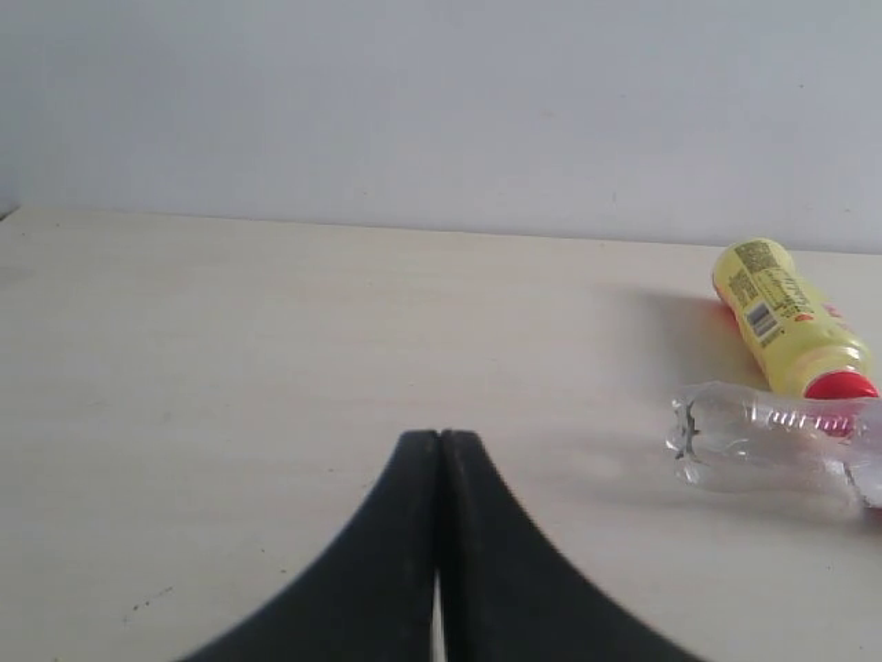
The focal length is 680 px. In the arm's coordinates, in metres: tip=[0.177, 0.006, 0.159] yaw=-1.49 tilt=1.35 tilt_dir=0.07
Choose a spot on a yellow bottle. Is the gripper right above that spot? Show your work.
Yellow bottle: at (784, 315)
Spot straight below the gripper: below the image
Offset right in the image ≈ 0.257 m
Offset up in the image ≈ 0.318 m
Image right, in the arm's axes = (cos(yaw), sin(yaw)) = (cos(-1.49), sin(-1.49)) = (0.081, -0.997)
Image up, in the arm's axes = (-sin(yaw), cos(yaw)) = (0.997, 0.081)
Move = offset right × image right + offset up × image up = 0.257 × (0.081, -0.997) + 0.318 × (0.997, 0.081) = (0.338, -0.230) m
New position = tip + move = (0.177, 0.006) + (0.338, -0.230) = (0.515, -0.224) m
Length of the move = √(0.338² + (-0.230)²) = 0.409 m
Lined up (within 0.02 m)? 0.409 ≥ 0.02, so no
